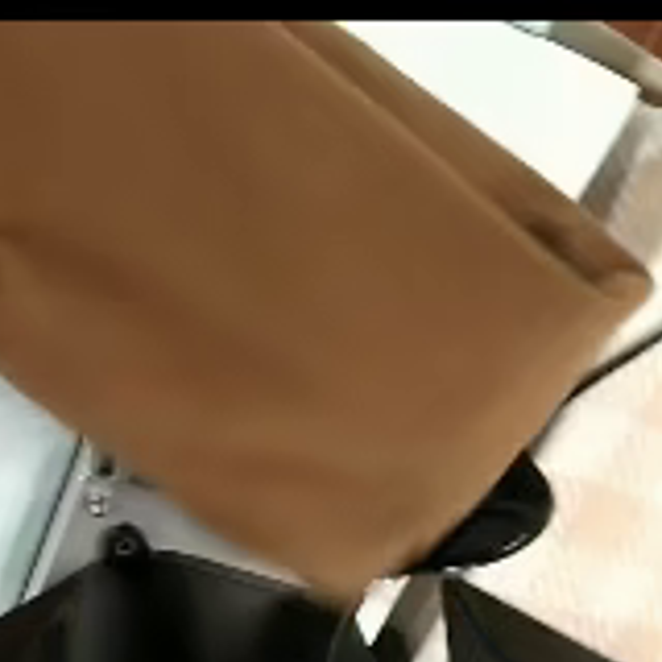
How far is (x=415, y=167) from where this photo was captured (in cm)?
34.7

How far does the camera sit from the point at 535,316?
370mm

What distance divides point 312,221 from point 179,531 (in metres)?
0.163

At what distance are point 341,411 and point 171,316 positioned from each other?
7.6 cm

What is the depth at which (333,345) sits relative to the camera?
14.23 inches

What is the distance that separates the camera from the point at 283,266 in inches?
13.74

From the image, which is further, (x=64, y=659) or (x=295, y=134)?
(x=295, y=134)

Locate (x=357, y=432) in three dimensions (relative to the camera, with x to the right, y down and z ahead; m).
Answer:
(0.011, 0.040, 0.376)

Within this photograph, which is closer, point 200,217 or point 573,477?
point 200,217

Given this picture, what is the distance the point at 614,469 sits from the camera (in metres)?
0.487

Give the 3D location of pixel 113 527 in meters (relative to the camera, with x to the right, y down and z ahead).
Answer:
(-0.097, 0.087, 0.411)

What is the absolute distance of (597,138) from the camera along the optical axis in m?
0.419

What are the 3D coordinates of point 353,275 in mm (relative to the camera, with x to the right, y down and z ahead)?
(8, -20, 355)

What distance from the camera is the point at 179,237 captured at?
1.119 ft

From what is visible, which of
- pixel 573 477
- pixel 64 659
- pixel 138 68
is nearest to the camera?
pixel 64 659

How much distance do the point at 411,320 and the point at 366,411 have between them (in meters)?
0.040

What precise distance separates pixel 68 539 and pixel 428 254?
199 mm

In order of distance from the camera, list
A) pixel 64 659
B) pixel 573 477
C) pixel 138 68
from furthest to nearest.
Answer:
pixel 573 477 → pixel 138 68 → pixel 64 659

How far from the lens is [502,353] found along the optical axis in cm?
37.5

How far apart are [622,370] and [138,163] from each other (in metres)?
0.258

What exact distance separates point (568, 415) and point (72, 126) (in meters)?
0.272

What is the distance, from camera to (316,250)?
0.349 m

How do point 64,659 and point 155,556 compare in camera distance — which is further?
point 155,556
